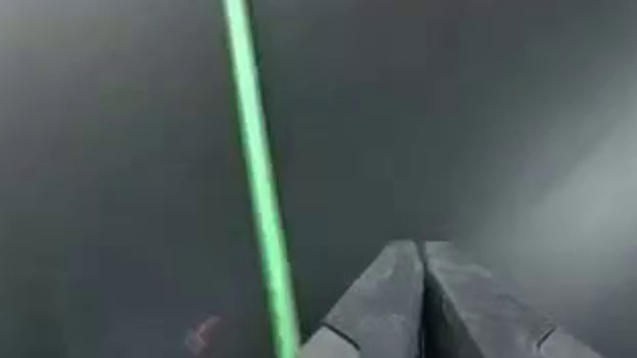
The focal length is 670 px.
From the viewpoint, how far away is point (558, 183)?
6.13 inches

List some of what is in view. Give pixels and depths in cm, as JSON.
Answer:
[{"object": "green stem", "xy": [242, 95], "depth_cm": 16.5}]

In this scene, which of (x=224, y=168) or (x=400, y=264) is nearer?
(x=400, y=264)

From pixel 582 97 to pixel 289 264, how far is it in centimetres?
8.2

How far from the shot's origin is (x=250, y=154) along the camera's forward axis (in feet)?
0.537

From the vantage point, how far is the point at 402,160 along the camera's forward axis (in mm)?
161

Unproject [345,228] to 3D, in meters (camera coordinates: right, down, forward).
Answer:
(0.007, 0.012, 0.159)

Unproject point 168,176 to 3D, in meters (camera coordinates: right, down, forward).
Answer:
(-0.036, -0.001, 0.166)

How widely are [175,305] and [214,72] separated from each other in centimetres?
5.8

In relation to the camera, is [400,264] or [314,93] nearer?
[400,264]

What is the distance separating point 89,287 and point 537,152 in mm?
113

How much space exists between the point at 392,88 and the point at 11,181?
0.319 ft

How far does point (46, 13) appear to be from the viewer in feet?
0.576

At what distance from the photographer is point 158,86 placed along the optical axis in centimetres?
17.0

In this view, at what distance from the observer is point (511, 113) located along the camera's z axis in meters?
0.159

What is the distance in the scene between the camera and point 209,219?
16.3 cm

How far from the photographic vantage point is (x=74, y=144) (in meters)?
0.169

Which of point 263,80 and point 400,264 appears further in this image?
point 263,80
